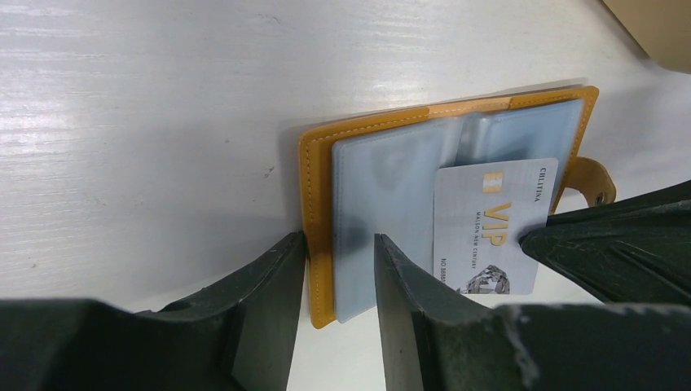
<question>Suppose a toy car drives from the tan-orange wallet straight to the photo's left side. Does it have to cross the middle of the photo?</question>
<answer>Yes</answer>
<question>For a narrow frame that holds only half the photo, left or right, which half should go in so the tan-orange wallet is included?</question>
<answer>Right</answer>
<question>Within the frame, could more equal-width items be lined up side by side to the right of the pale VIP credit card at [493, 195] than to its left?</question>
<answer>No</answer>
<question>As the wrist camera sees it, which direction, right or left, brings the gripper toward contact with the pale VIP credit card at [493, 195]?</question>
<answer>Right</answer>
